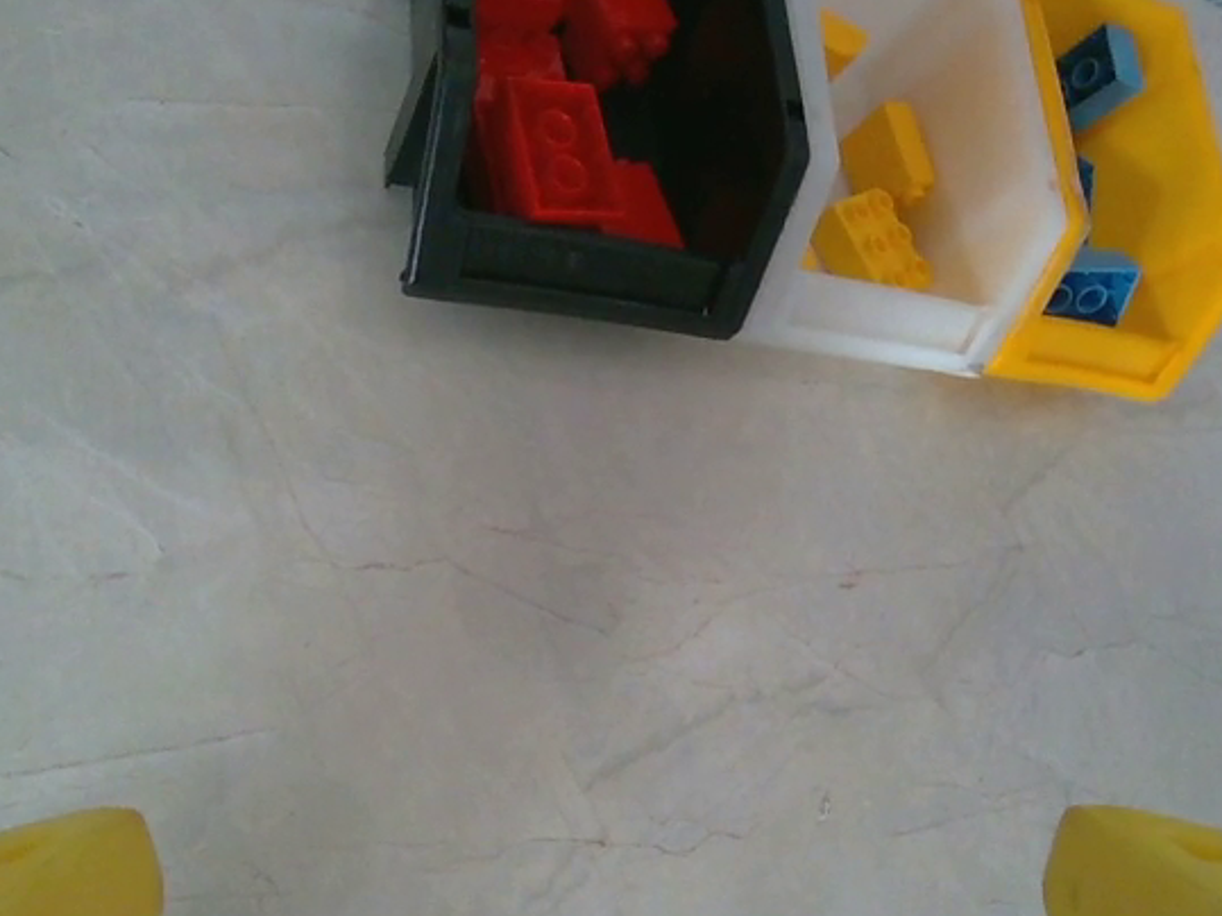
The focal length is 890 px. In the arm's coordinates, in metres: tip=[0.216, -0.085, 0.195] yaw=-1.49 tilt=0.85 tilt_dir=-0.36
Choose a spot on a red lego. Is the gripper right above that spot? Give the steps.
Red lego: at (620, 21)
Where the gripper would land: (318, 812)
Offset right in the picture ≈ 0.080 m
Offset up in the picture ≈ 0.276 m
Picture right, in the arm's axes = (cos(yaw), sin(yaw)) = (cos(-1.49), sin(-1.49)) = (0.081, -0.997)
Picture up, in the arm's axes = (-sin(yaw), cos(yaw)) = (0.997, 0.081)
Move = offset right × picture right + offset up × picture up = 0.080 × (0.081, -0.997) + 0.276 × (0.997, 0.081) = (0.282, -0.057) m
Goal = tip + move = (0.216, -0.085) + (0.282, -0.057) = (0.498, -0.142) m
Length of the move = √(0.282² + (-0.057)²) = 0.288 m
Lined up (within 0.02 m)? 0.288 ≥ 0.02, so no
